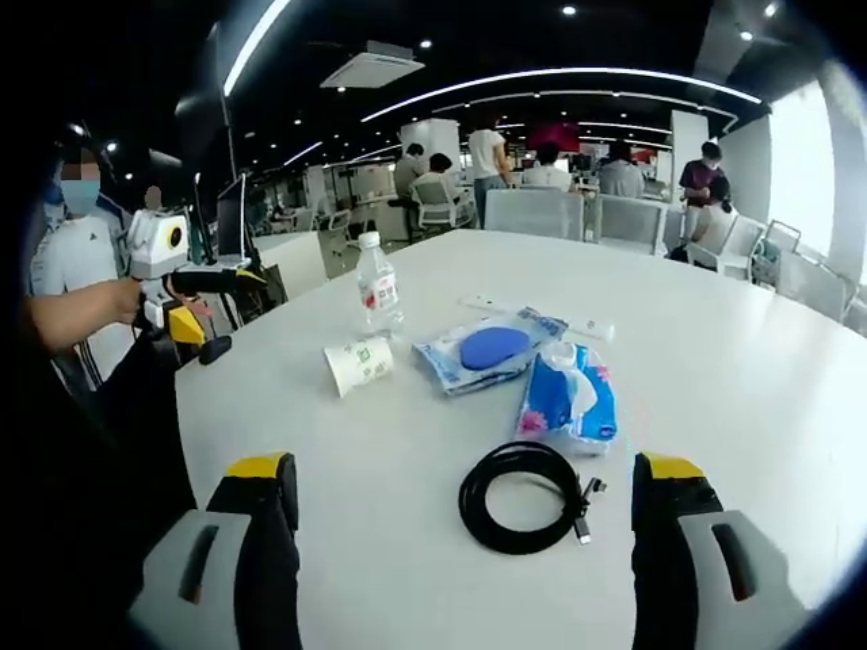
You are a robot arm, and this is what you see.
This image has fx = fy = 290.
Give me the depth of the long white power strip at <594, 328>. 45.1 cm
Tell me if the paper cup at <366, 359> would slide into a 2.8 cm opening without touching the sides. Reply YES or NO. NO
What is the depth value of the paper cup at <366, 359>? 36.5 cm
